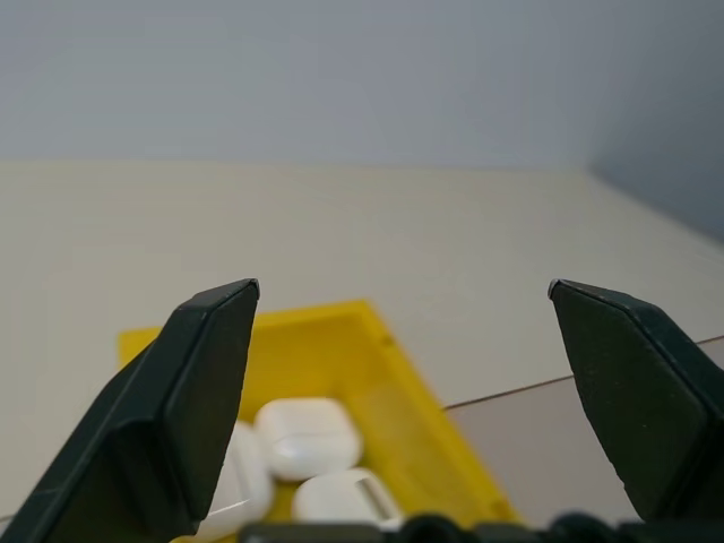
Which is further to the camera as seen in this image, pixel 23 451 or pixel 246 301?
pixel 23 451

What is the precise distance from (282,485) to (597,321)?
17.2 cm

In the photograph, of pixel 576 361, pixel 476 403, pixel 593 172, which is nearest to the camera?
pixel 576 361

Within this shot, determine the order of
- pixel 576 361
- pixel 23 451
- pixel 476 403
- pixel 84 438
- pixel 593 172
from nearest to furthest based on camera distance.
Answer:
1. pixel 84 438
2. pixel 576 361
3. pixel 23 451
4. pixel 476 403
5. pixel 593 172

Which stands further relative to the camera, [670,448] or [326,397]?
[326,397]

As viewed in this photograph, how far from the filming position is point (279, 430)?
0.204 meters

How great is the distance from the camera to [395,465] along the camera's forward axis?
20.3cm

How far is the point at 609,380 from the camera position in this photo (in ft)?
0.263

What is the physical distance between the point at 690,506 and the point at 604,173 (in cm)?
89.1

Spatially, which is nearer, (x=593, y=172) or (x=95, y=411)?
(x=95, y=411)

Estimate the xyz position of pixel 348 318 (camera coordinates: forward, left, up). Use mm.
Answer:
(221, 7, -24)

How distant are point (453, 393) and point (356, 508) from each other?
0.122 meters

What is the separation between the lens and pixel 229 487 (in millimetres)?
187

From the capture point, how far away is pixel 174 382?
0.204 feet

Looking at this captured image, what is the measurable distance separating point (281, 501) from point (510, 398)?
166mm

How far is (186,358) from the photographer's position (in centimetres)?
6.6

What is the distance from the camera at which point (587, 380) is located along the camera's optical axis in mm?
87

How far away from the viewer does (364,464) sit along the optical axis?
0.725 feet

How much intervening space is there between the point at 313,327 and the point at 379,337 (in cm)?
3.4

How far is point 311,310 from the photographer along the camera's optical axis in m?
0.221

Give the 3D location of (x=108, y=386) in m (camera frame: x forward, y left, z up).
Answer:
(0.064, 0.038, -0.017)

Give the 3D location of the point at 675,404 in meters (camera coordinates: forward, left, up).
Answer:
(0.064, -0.046, -0.020)
